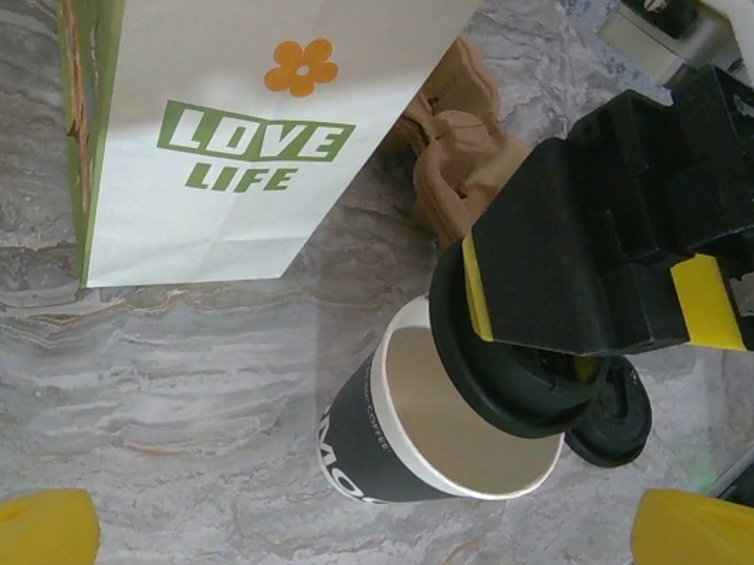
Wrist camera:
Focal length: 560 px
1. Would it be wrong to say the gripper is to the left of the round black lid at (520, 396) in the wrist camera image?
A. yes B. no
B
2. If every pixel's x is replaced by image width minus x, does the dark paper cup at (357, 453) then sit to the left or right of the round black lid at (520, 396)?
A. left B. right
B
